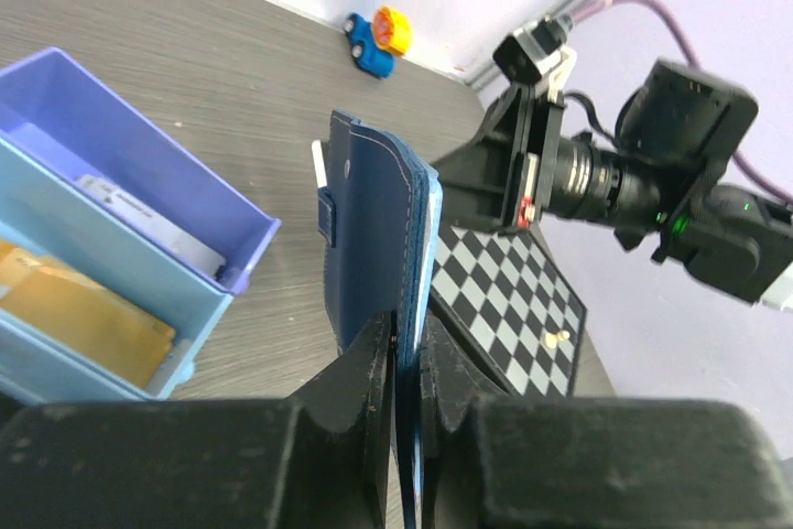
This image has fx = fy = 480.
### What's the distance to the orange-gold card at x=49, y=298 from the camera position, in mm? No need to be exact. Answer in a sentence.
The distance from the camera to the orange-gold card at x=49, y=298 is 268 mm.

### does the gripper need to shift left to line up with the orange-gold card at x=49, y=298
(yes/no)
yes

